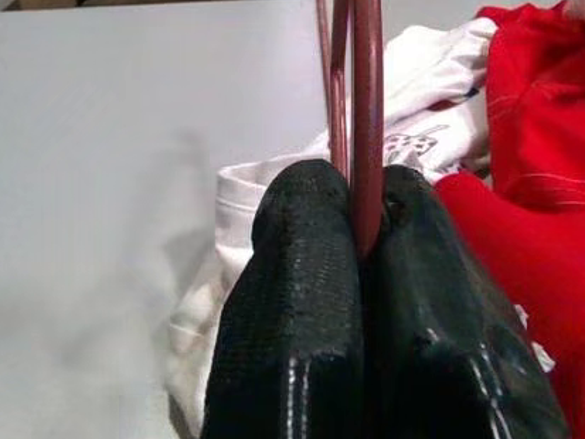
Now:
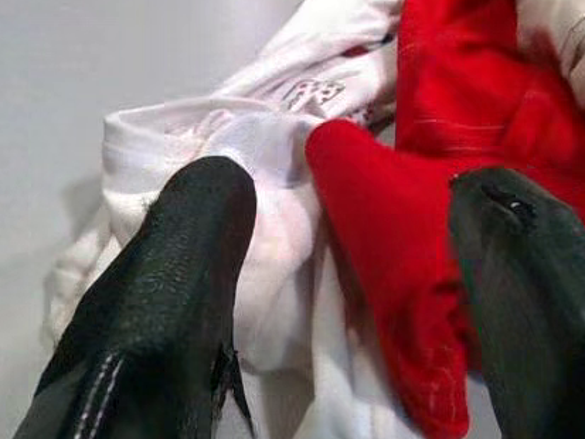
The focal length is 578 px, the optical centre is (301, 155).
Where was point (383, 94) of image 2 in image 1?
[475, 147]
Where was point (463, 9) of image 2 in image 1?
[549, 60]
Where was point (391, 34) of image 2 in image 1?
[476, 87]
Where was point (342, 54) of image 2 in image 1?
[428, 108]
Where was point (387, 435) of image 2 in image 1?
out of view
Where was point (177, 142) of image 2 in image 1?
hidden
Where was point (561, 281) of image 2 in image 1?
on the gripper
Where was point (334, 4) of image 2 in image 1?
[414, 59]
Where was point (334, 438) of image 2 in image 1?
out of view
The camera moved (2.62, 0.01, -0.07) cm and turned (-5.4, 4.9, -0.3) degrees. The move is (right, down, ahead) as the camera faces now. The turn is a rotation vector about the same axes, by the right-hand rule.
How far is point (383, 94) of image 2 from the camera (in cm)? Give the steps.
In image 1: (475, 147)
Lens distortion: small
Corrected for the turn = (475, 147) rotated by (5.4, -4.9, 0.3) degrees = (423, 94)
Parallax in x = 423 - 383 = 40 px
Pixels from centre = 423 - 301 = 122 px
Depth = (focal length * move right - pixels from centre * move ahead) / parallax = (578 * 2.62 - 122 * (-0.07)) / 40 = (1514.36 - (-8.54)) / 40 = 1522.9 / 40 = 38.1 cm
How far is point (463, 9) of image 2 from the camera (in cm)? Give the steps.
In image 1: (549, 60)
Lens distortion: small
Corrected for the turn = (549, 60) rotated by (5.4, -4.9, 0.3) degrees = (497, 8)
Parallax in x = 497 - 463 = 34 px
Pixels from centre = 497 - 301 = 196 px
Depth = (focal length * move right - pixels from centre * move ahead) / parallax = (578 * 2.62 - 196 * (-0.07)) / 34 = (1514.36 - (-13.72)) / 34 = 1528.08 / 34 = 44.9 cm
